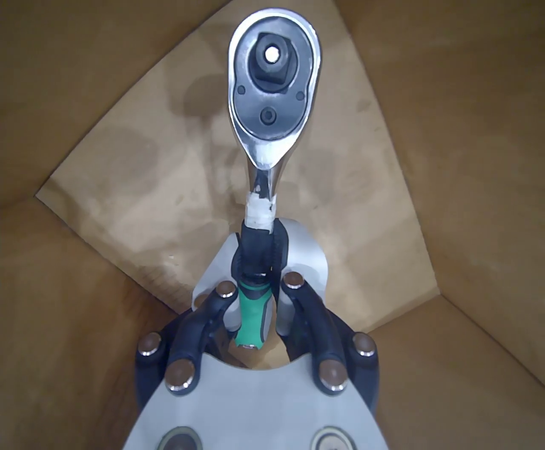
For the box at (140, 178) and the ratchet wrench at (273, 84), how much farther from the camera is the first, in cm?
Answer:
6.9
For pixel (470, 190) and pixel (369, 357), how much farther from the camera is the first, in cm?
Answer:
6.2
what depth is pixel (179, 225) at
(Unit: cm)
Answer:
15.8
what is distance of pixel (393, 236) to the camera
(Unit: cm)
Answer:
18.1
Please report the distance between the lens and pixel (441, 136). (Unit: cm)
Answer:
12.4
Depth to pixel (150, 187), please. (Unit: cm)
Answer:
14.6
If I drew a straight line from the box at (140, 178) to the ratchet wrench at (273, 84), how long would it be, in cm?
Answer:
11.5
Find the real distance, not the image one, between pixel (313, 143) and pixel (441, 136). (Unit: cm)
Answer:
8.1
